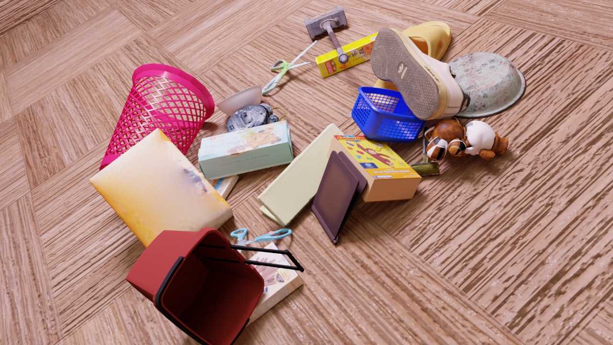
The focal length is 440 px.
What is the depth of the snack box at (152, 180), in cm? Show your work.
Edge pixels: (142, 139), (218, 228)
Real size ~ 19.8 cm
Size in pixels = sqrt((218 - 142)**2 + (228 - 139)**2) = 117 px
Distance = focal length * real size / size in pixels = 440 * 19.8 / 117 = 74.5 cm
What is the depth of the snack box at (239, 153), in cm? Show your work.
Edge pixels: (198, 162), (291, 141)
Real size ~ 18.1 cm
Size in pixels = sqrt((291 - 198)**2 + (162 - 141)**2) = 95 px
Distance = focal length * real size / size in pixels = 440 * 18.1 / 95 = 83.8 cm
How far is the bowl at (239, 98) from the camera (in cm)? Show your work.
Edge pixels: (219, 109), (262, 92)
Real size ~ 10.0 cm
Size in pixels = sqrt((262 - 219)**2 + (109 - 92)**2) = 46 px
Distance = focal length * real size / size in pixels = 440 * 10.0 / 46 = 95.7 cm
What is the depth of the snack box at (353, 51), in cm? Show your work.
Edge pixels: (315, 61), (376, 36)
Real size ~ 14.3 cm
Size in pixels = sqrt((376 - 315)**2 + (61 - 36)**2) = 66 px
Distance = focal length * real size / size in pixels = 440 * 14.3 / 66 = 95.3 cm
